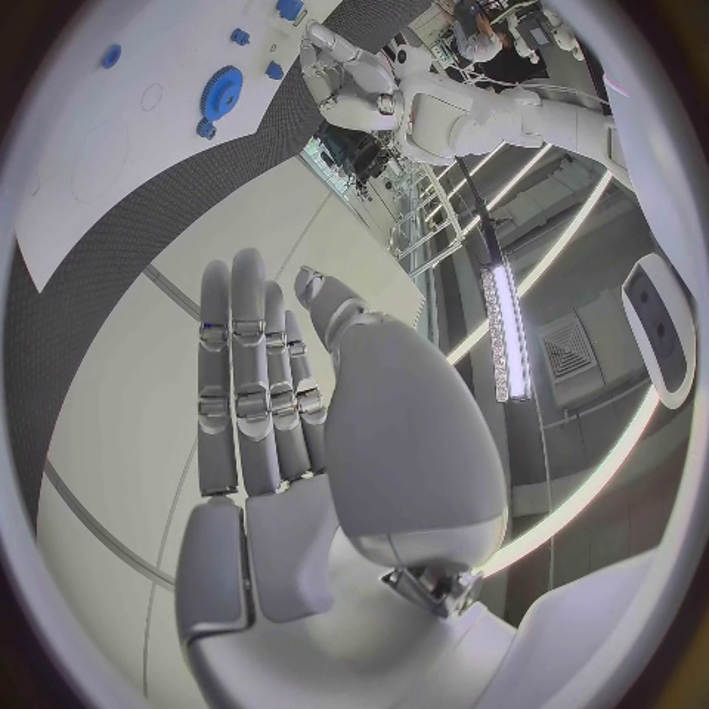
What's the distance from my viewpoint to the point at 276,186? About 1134 mm
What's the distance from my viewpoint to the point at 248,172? About 392 mm
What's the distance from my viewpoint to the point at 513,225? About 2514 mm
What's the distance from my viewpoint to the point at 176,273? About 888 mm
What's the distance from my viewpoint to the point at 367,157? About 1650 mm
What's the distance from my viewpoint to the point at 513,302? About 494 mm
